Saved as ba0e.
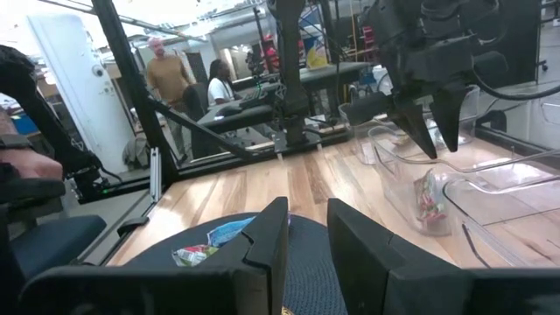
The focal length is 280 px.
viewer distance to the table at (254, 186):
25 in
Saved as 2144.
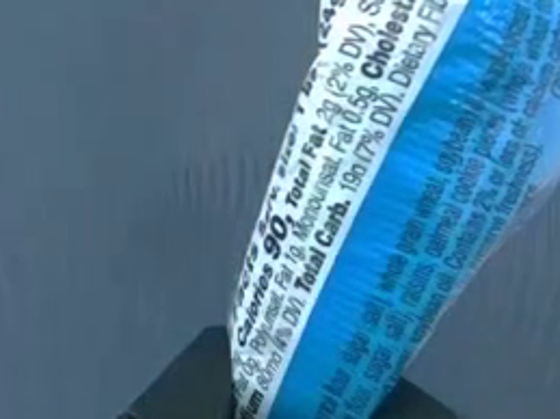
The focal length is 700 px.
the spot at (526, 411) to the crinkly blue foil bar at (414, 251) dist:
5 in
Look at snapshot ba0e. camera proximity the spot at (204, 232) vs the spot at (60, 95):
the spot at (204, 232)
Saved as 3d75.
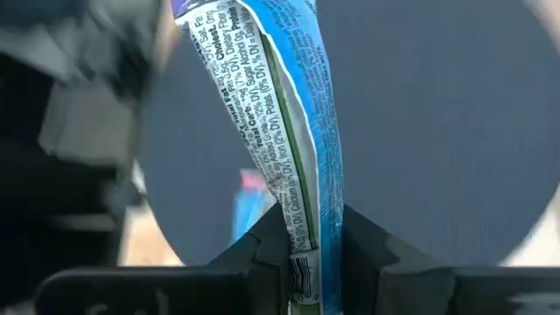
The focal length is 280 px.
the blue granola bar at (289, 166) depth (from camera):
3 in
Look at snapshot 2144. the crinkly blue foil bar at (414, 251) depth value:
3 in
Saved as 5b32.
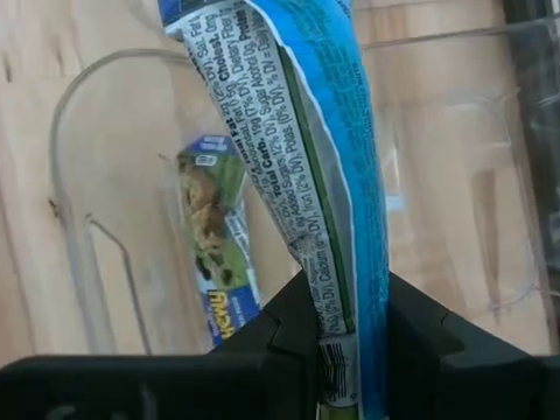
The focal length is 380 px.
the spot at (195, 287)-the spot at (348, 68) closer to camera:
the spot at (348, 68)
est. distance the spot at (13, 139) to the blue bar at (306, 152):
8 in
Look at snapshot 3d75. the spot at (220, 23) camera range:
3 in
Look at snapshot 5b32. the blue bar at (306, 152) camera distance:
3 in
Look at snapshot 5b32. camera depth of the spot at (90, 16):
9 in
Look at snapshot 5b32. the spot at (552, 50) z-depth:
10 in
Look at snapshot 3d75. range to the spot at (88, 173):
12 in
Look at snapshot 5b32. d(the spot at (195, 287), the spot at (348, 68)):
7 in
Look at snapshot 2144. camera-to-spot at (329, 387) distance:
3 in
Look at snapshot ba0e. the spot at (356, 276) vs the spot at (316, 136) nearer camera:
the spot at (356, 276)
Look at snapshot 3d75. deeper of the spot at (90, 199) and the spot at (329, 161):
the spot at (90, 199)
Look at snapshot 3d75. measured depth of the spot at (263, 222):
3 in
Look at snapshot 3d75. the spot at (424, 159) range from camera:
8 in
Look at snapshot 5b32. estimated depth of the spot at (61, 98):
9 in
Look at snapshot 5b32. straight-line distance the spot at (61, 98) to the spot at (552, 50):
12 in
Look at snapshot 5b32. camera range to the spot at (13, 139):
8 in
